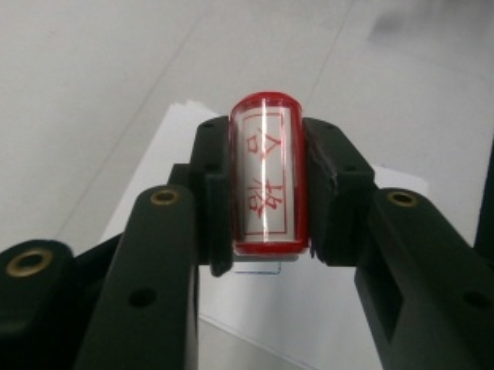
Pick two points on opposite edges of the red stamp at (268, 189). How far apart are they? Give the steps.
Physical span ~ 4.8 cm
Endpoints: (265, 92), (271, 254)
Span in the image = sqrt((271 - 265)**2 + (254 - 92)**2) = 162 px
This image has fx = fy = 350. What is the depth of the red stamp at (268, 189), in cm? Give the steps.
Distance from the camera = focal length * physical span / span in the image = 350 * 4.8 / 162 = 10.4 cm
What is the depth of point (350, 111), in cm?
20.8
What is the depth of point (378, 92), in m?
0.213
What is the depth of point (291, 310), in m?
0.164
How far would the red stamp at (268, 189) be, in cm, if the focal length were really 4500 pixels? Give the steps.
Distance from the camera = focal length * physical span / span in the image = 4500 * 4.8 / 162 = 133.3 cm
